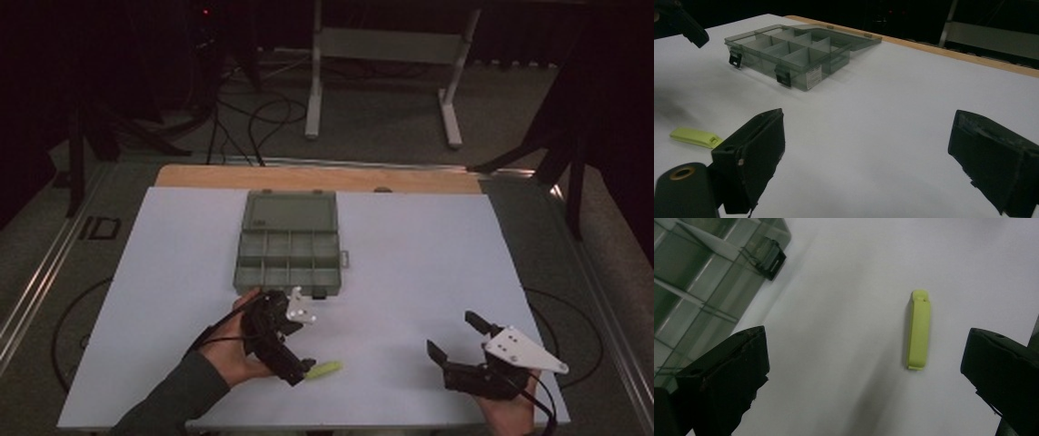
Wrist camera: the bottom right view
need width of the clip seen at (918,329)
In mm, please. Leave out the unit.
14

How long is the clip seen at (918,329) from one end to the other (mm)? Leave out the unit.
65

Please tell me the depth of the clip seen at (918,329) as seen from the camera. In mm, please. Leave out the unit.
153

